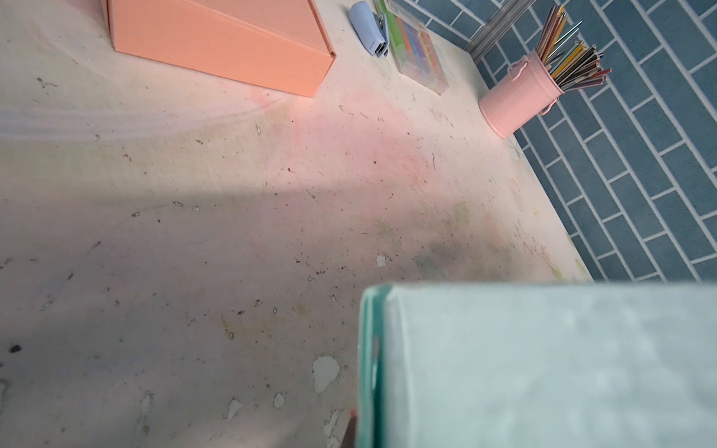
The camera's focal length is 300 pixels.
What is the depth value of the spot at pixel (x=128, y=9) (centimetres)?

19cm.

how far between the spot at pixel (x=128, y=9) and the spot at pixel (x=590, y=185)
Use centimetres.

77cm.

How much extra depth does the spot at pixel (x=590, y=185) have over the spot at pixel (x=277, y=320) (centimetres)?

45cm.

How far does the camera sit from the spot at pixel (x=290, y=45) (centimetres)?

25cm.

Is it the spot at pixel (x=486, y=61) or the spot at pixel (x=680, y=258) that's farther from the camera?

The spot at pixel (x=486, y=61).

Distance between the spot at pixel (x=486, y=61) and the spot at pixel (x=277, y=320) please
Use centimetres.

83cm.

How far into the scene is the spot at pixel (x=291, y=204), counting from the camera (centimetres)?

23cm.

